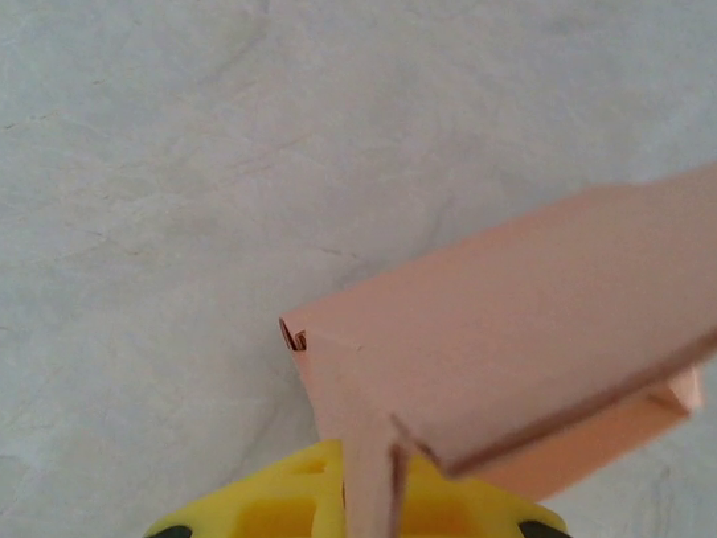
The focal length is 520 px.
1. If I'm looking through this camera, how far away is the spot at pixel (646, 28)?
Close to 31 cm.
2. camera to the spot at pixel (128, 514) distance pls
Its depth is about 22 cm.
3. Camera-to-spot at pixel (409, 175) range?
That's 27 cm.
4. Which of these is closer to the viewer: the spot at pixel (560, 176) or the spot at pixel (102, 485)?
The closer one is the spot at pixel (102, 485).
